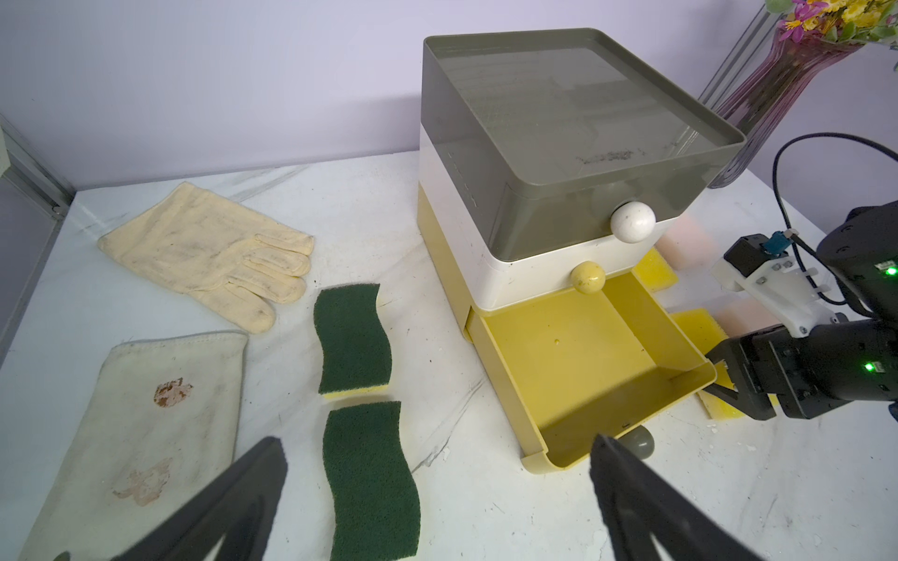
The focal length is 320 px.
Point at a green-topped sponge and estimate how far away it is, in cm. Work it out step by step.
Position in the image: (366, 468)
Edge pixels: (329, 485), (413, 479)
Size in pixels = sqrt((413 - 329)^2 + (485 - 479)^2) = 84 px
Physical size: about 6.9 cm
Depth = focal length * physical size / size in pixels = 320 * 6.9 / 84 = 26.3 cm
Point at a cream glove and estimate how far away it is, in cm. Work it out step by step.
Position in the image: (204, 246)
Edge pixels: (186, 294), (234, 202)
Size in pixels = sqrt((234 - 186)^2 + (294 - 202)^2) = 104 px
Physical size: about 13.7 cm
Depth = focal length * physical size / size in pixels = 320 * 13.7 / 104 = 42.2 cm
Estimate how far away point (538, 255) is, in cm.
25.0
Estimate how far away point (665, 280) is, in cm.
41.8
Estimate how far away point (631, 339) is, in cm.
38.1
